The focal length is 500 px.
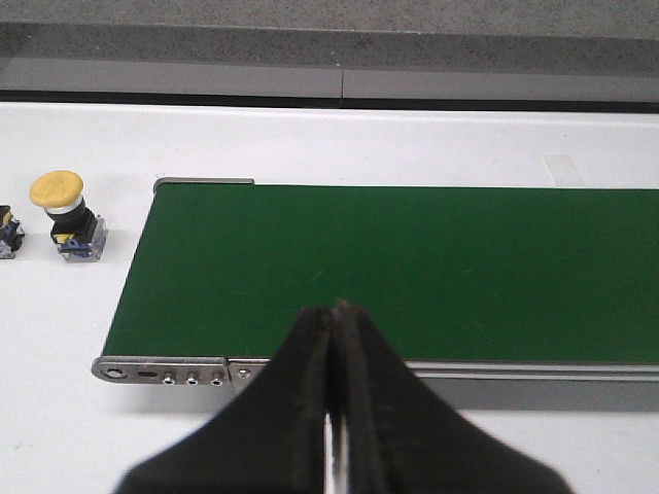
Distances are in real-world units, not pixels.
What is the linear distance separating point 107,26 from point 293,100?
204 millimetres

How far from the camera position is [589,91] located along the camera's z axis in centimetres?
56.8

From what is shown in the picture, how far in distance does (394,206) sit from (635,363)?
18.6 centimetres

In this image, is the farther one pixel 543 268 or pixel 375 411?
pixel 543 268

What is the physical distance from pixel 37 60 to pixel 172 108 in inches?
5.68

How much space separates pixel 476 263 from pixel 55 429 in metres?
0.31

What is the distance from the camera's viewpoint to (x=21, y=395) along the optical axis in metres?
0.36

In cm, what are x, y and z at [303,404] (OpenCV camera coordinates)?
(-0.4, 2.6, 7.2)

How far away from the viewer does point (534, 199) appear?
1.306 ft

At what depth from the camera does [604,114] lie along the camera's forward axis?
1.934ft

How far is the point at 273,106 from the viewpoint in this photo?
58.8cm

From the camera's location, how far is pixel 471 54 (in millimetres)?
528

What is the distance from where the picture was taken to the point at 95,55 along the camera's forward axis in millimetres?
538

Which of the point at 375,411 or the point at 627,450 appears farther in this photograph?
the point at 627,450

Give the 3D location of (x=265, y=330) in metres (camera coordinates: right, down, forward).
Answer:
(-0.041, 0.067, 0.318)

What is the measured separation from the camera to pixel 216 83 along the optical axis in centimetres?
56.9

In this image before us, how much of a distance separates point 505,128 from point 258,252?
0.35 m

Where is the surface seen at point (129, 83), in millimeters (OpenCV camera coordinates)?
(-225, -157, 569)

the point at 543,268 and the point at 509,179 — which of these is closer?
the point at 543,268

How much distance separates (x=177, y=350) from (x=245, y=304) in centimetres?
5.0

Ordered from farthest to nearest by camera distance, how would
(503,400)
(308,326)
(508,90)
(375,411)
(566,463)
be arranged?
(508,90), (503,400), (566,463), (308,326), (375,411)

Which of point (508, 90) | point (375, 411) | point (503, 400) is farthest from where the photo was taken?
point (508, 90)

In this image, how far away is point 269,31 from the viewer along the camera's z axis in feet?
1.68
